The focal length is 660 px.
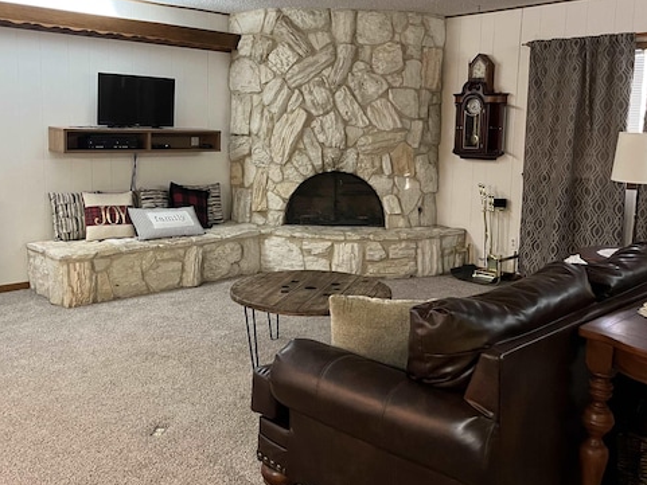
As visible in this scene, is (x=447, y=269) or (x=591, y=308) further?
(x=447, y=269)

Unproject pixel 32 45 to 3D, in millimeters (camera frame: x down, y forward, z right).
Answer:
(-1590, 5172, -2338)

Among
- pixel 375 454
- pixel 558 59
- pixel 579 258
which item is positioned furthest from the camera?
pixel 558 59

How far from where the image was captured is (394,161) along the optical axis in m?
6.43

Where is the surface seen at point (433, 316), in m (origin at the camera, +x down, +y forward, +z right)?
(0.22, 1.96, 0.32)

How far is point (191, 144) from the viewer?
6.16m

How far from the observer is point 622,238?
207 inches

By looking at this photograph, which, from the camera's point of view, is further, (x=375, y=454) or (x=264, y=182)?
(x=264, y=182)

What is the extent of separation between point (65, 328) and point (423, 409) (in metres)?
3.19

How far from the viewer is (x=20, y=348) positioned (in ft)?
13.2

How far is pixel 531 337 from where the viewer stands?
2.00 meters

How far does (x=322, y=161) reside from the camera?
6362 mm

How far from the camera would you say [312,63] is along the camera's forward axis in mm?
6131

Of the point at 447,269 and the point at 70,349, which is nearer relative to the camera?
the point at 70,349

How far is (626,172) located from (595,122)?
4.16ft

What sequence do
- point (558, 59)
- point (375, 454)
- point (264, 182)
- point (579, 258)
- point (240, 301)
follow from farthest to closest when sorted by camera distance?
1. point (264, 182)
2. point (558, 59)
3. point (579, 258)
4. point (240, 301)
5. point (375, 454)

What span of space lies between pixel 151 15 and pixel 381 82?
2201 millimetres

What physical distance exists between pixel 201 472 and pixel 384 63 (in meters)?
4.50

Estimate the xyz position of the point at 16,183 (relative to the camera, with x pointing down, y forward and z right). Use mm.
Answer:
(-478, 5241, -2477)

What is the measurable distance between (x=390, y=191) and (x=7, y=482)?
4.55m

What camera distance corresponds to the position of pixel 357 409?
2.13 m

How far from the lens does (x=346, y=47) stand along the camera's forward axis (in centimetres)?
611

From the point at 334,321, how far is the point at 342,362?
199 millimetres
